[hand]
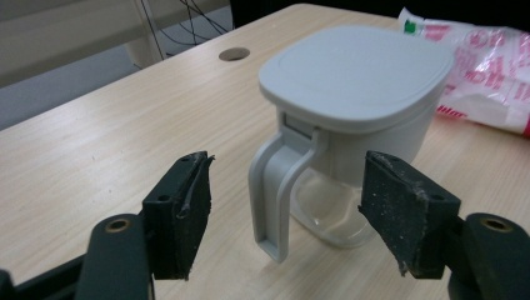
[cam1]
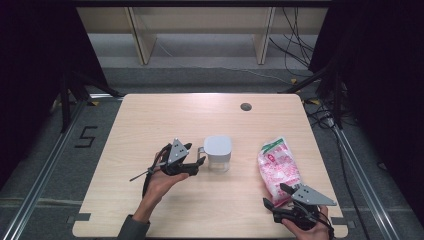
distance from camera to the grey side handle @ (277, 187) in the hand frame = 122 millimetres
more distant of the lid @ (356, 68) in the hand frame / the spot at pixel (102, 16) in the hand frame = the spot at pixel (102, 16) in the hand frame
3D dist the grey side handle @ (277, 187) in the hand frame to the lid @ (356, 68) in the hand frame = 67 millimetres
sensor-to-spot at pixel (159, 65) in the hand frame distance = 415 millimetres
